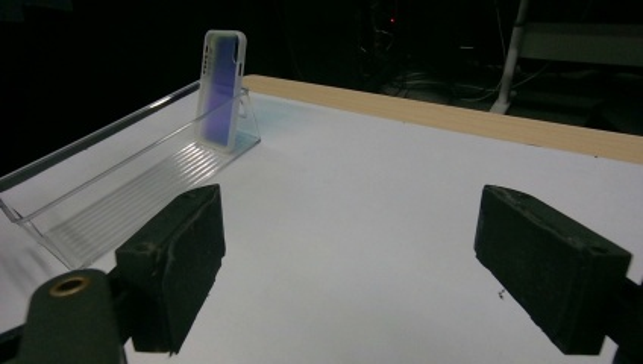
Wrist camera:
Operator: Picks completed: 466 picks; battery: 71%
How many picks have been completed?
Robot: 466 picks have been completed.
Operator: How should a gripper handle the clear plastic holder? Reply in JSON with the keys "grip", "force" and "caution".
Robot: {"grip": "pinch one of the thin walls", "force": "gentle", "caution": "keep it level so that whatever it holds doesn't fall out"}
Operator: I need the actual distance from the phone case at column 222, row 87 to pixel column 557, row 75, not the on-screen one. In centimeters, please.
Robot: 191.6 centimeters
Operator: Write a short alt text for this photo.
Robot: A robot gripper's dark jaws are open over a white tabletop, with a phone case standing in a clear holder to the left.
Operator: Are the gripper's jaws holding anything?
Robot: No, they're empty.
